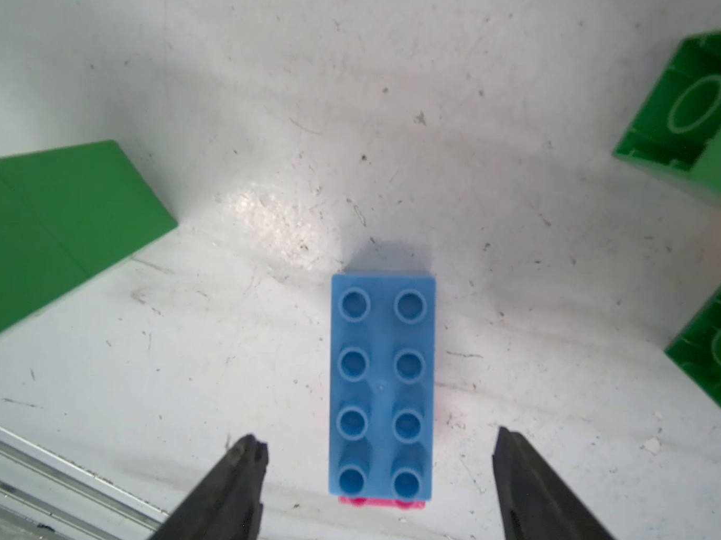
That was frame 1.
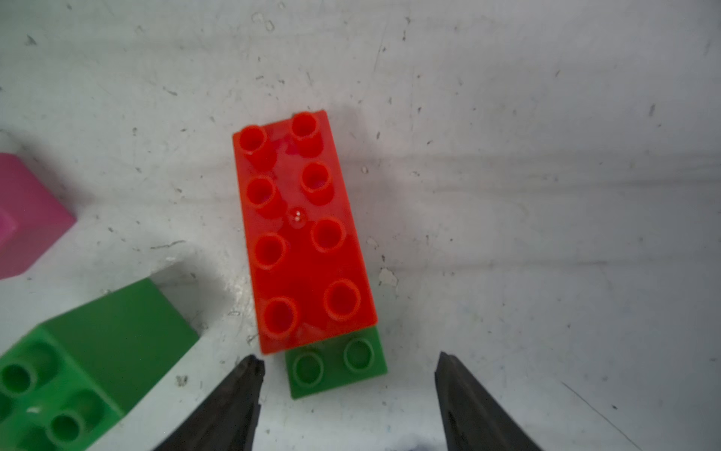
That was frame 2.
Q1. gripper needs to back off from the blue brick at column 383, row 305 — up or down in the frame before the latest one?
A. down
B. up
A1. A

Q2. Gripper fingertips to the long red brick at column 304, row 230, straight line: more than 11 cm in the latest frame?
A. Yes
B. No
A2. B

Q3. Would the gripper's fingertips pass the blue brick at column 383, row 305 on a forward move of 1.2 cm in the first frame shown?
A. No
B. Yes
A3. A

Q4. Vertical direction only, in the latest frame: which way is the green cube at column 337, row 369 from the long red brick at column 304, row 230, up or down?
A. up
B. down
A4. B

